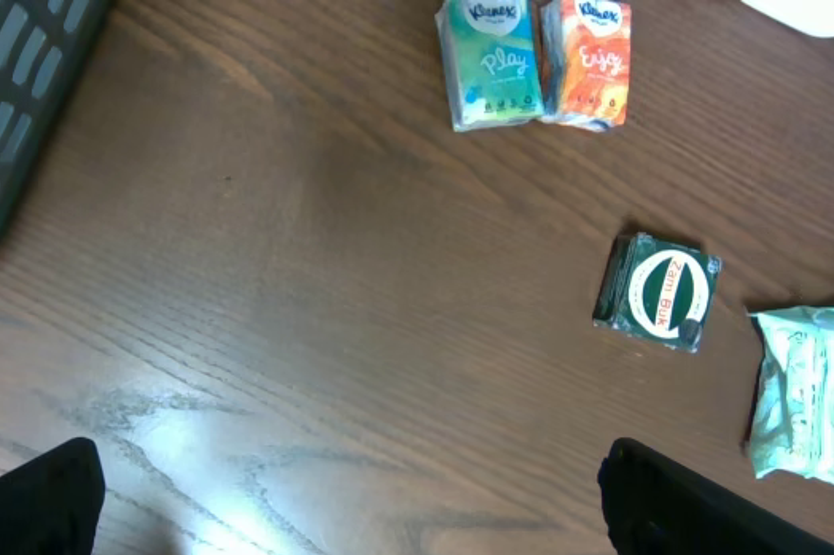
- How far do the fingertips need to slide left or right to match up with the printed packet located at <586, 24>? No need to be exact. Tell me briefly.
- Looks like 0.14 metres right.
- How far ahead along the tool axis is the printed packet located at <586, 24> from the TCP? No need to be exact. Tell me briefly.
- 0.27 metres forward.
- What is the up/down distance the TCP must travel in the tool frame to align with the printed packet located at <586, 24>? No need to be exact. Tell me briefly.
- A correction of 0.08 metres up.
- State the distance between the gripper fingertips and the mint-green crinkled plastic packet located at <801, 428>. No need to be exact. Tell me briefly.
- I'd put it at 0.41 metres.
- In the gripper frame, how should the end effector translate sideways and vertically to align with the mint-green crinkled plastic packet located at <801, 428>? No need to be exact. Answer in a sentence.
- It's 0.31 metres right and 0.17 metres down in the gripper's frame.
